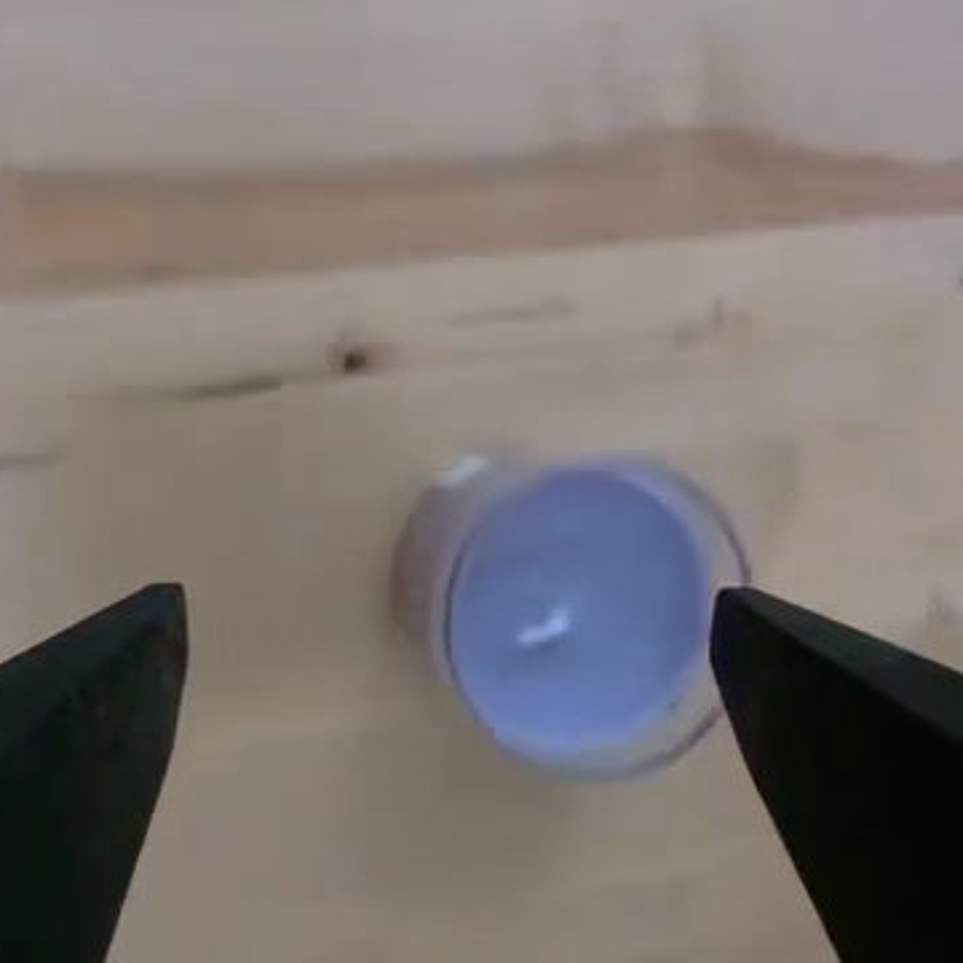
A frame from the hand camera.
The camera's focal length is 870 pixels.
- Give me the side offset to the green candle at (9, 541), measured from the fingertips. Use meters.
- I don't see a green candle.
